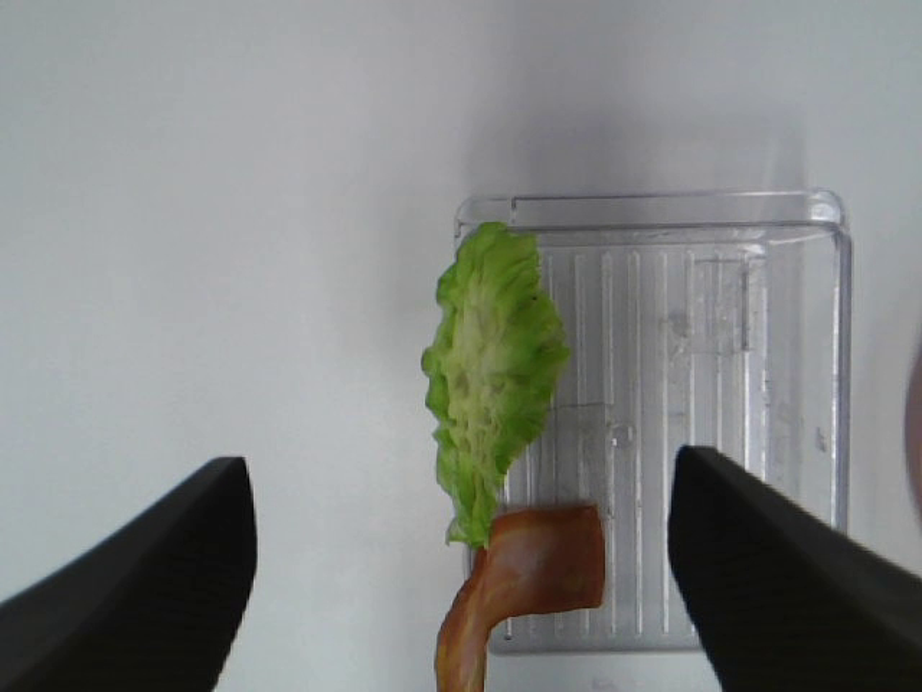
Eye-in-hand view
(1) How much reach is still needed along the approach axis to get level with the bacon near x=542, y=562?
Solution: 13.8 centimetres
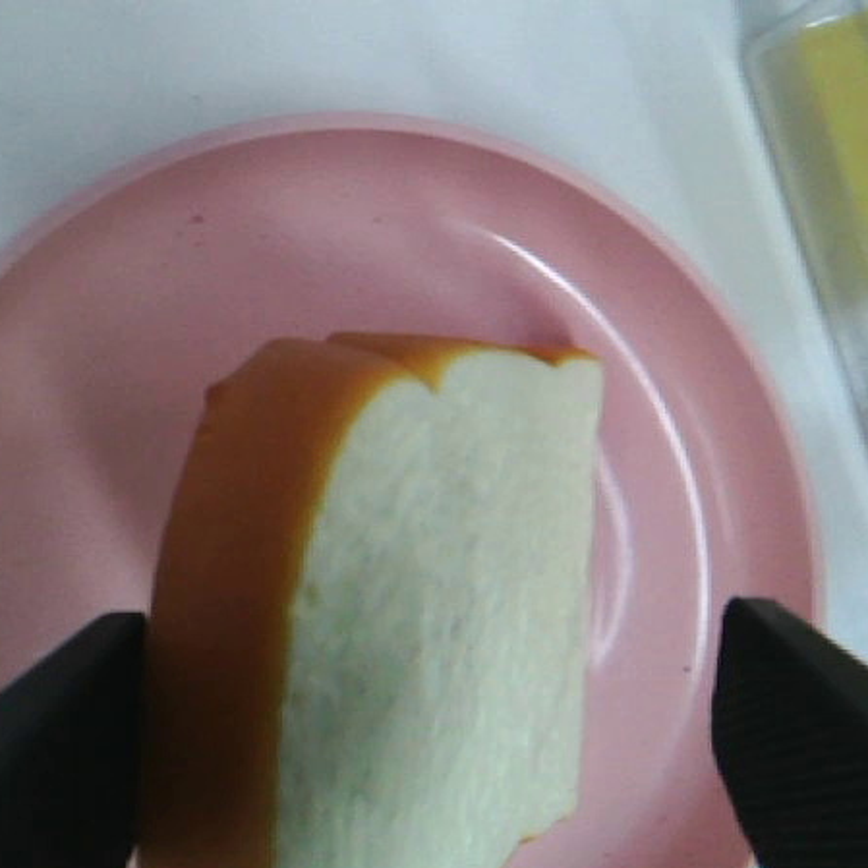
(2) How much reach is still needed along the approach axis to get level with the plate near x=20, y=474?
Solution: 7.0 centimetres
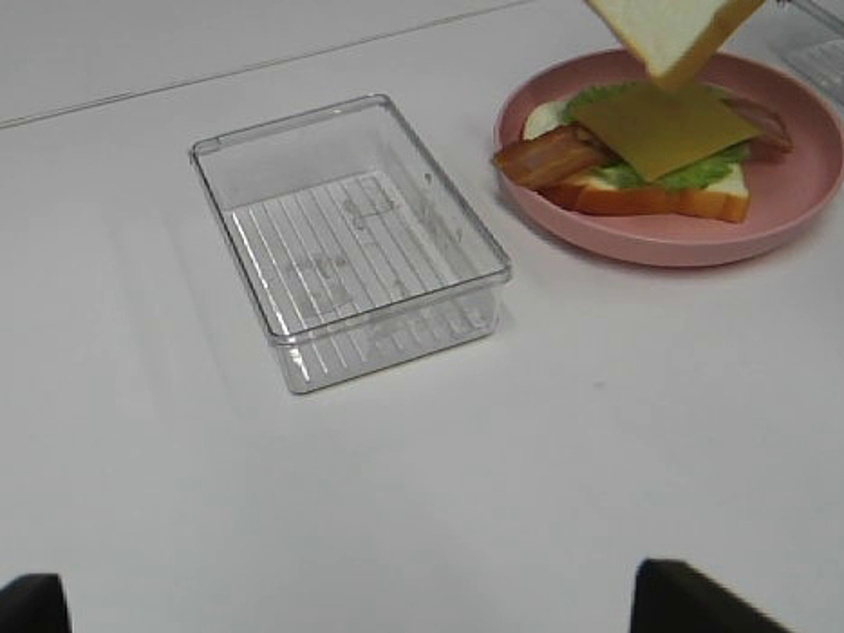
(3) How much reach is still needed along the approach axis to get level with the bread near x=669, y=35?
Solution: 38.3 centimetres
